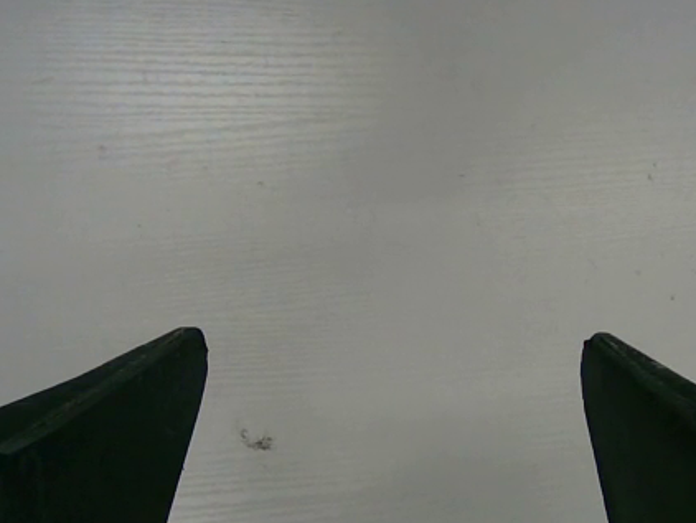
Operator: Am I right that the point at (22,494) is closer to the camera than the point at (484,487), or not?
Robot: yes
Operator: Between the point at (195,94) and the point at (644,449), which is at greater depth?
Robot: the point at (195,94)
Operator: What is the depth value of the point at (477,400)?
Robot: 33.3 centimeters
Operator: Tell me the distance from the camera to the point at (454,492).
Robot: 33.3 centimeters
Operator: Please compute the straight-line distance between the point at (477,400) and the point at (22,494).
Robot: 27.5 centimeters
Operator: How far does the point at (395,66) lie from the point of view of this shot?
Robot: 32.9 centimeters
